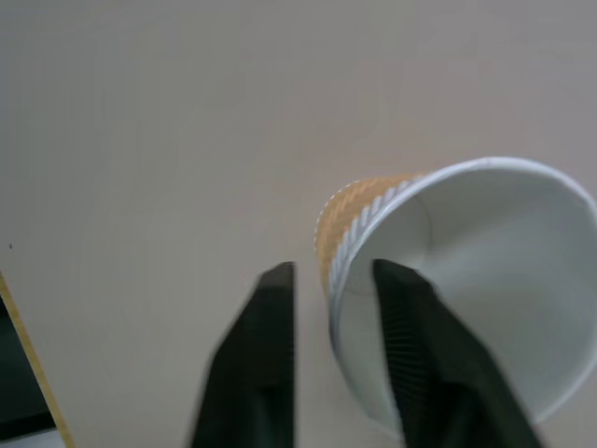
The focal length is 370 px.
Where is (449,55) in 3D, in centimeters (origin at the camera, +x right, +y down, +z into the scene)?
(7.0, -7.6, 16.3)

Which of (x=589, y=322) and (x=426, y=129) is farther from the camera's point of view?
(x=426, y=129)

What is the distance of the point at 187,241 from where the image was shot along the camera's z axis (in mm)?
169

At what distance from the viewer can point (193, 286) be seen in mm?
175

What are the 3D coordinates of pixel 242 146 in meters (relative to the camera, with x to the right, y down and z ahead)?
(-0.022, -0.034, 0.161)

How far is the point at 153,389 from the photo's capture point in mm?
188

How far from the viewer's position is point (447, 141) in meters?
0.17

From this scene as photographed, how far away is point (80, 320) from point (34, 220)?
0.167 feet

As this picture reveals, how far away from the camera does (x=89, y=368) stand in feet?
0.59

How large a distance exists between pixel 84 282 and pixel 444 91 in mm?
187

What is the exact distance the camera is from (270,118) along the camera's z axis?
16.0cm

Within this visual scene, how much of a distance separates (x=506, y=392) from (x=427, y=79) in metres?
0.14

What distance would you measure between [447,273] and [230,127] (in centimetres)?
10.7

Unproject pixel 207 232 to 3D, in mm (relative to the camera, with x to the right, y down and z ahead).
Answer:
(-39, 4, 169)

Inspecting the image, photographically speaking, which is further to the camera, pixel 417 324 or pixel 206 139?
pixel 206 139

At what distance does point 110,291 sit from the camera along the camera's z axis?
171 mm

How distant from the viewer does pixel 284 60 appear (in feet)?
0.51

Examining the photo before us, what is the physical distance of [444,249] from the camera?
0.14 meters

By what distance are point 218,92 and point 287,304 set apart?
0.358 ft

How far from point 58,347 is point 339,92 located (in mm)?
177

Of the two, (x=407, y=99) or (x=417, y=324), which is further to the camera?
(x=407, y=99)
